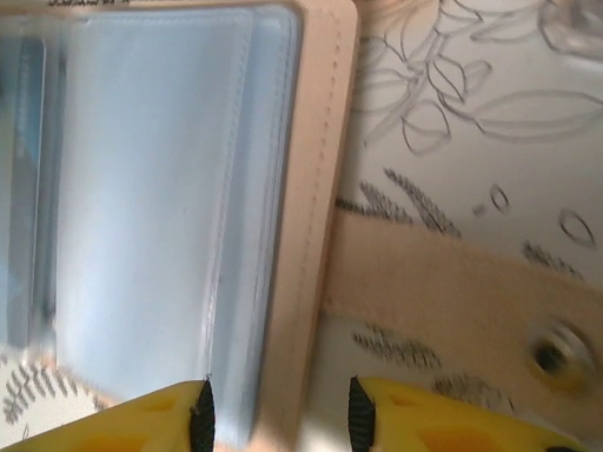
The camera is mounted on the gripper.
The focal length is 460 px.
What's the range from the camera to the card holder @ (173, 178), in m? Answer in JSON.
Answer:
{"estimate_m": 0.105}
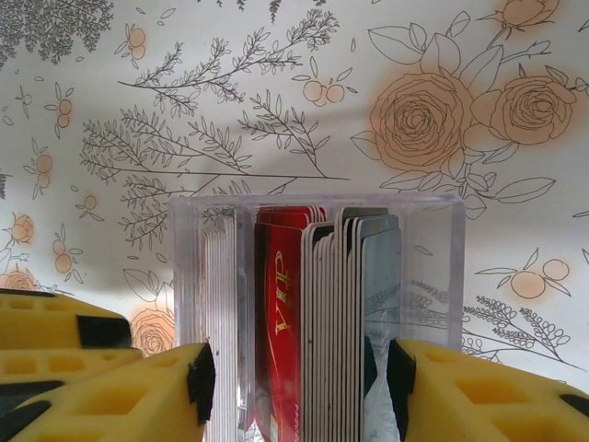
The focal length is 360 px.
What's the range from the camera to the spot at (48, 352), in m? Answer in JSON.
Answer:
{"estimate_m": 0.114}
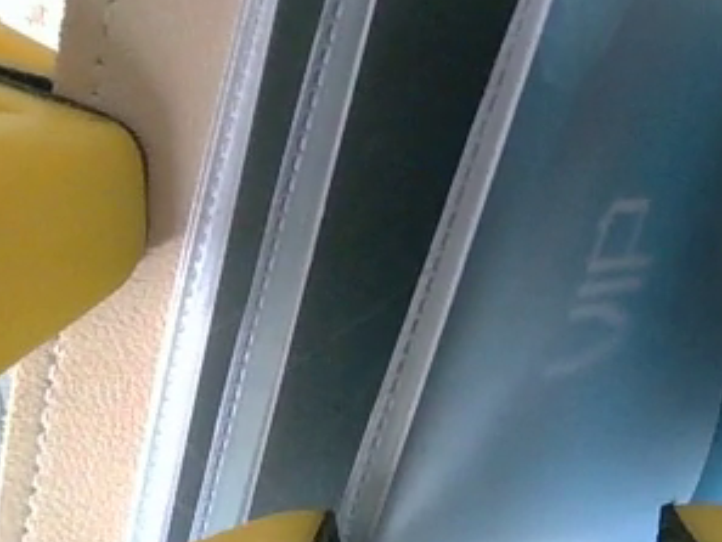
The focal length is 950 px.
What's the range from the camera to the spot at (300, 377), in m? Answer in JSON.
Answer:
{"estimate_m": 0.099}
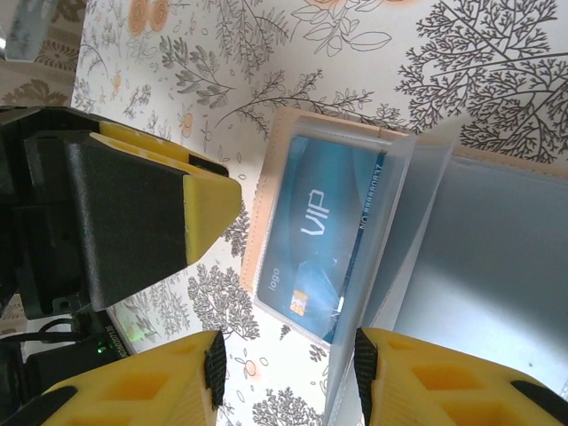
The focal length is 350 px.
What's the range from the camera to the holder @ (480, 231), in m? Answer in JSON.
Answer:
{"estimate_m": 0.123}
